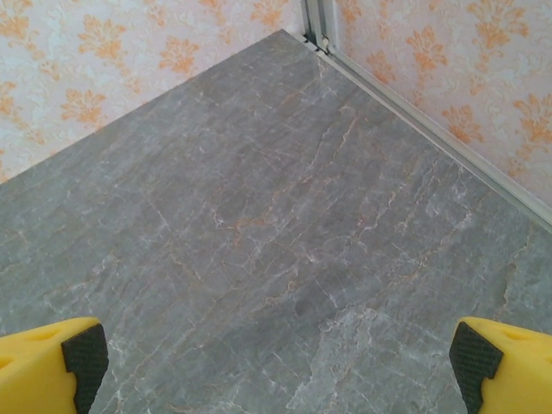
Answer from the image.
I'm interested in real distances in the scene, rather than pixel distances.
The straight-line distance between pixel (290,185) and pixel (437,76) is 8.0 inches.
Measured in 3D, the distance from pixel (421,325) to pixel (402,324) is 0.6 inches.
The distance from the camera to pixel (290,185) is 14.1 inches.
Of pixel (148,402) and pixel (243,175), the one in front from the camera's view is pixel (148,402).
